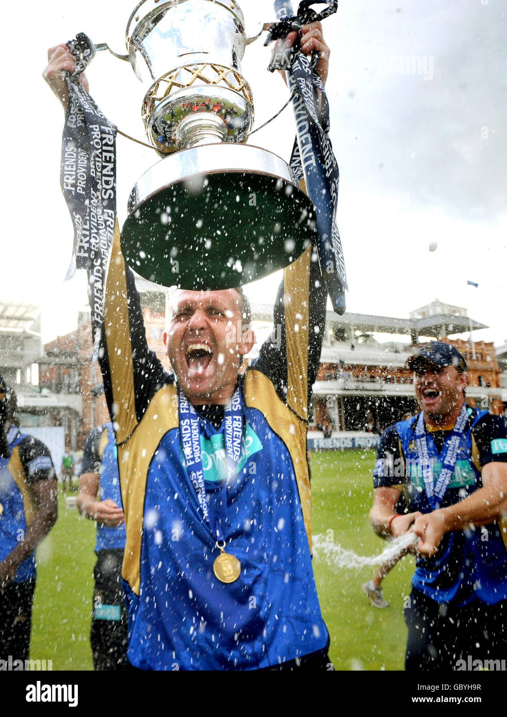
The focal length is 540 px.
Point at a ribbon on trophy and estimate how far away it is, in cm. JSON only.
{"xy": [89, 185], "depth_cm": 108.8}
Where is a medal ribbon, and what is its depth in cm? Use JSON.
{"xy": [196, 454], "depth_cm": 116.2}
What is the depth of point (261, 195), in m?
0.911
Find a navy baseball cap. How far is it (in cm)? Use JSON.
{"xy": [437, 356], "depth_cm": 157.2}
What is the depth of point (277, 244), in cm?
101.2
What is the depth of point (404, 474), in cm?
154.0
